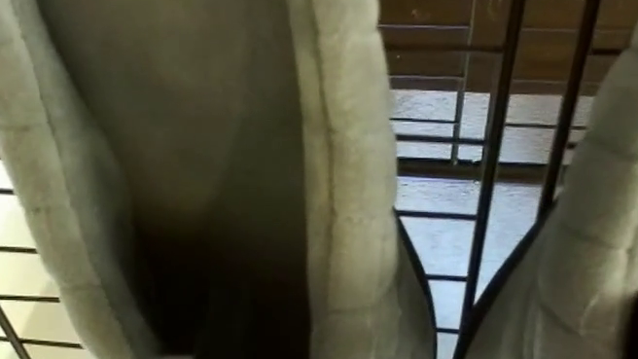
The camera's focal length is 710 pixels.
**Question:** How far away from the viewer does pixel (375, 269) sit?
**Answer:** 15.8 cm.

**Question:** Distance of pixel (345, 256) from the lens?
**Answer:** 15.5 cm.

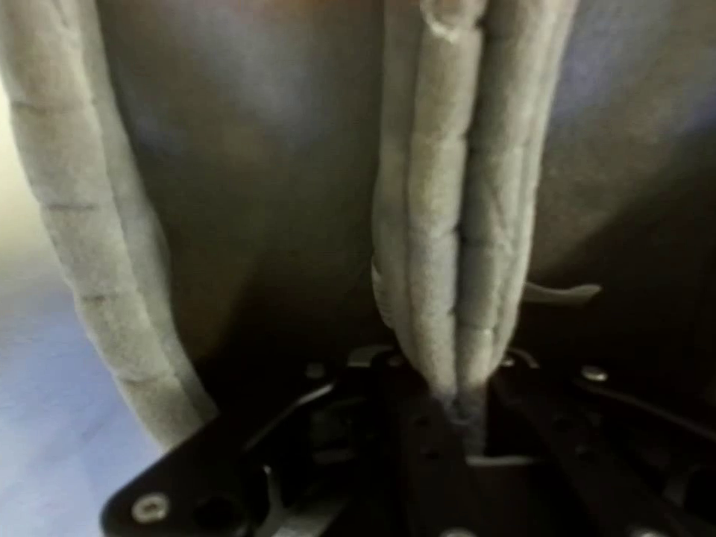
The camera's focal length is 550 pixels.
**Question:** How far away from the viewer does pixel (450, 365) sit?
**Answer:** 11.9 cm.

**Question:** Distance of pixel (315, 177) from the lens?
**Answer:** 13.2 cm.

